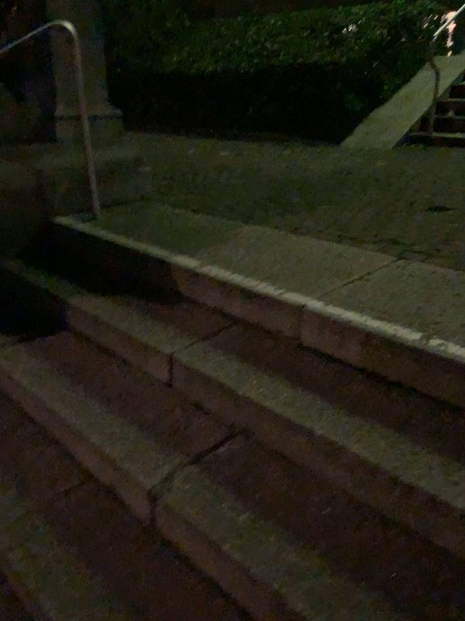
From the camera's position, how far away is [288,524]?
1229mm

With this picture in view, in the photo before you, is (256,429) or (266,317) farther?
(266,317)

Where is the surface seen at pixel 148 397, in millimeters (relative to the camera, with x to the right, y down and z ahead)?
(-273, 306, 1672)

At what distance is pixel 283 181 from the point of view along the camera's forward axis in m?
3.47

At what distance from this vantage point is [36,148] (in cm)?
272

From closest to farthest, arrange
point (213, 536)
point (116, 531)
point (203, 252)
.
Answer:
point (213, 536) < point (116, 531) < point (203, 252)

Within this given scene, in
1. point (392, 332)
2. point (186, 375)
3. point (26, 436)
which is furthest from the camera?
point (26, 436)

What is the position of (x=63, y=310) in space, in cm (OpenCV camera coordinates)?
(-72, 3, 220)

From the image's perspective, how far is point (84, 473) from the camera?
161 centimetres

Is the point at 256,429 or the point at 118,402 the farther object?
the point at 118,402

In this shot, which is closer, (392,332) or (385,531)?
(385,531)

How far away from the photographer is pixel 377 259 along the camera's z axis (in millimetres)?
2014

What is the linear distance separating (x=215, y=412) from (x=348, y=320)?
50 cm

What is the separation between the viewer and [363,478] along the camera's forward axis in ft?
4.11

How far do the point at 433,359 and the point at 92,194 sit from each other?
7.01ft

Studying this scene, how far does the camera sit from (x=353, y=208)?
284 centimetres

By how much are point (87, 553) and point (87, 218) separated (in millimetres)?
1873

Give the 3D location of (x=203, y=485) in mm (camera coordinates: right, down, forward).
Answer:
(-74, 477, 1353)

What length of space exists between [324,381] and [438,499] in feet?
1.54

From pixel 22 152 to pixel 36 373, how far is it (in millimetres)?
1339

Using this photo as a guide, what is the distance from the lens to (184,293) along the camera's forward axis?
2.02 meters

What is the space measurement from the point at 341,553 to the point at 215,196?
7.74 ft

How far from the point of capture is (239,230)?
2.36 m
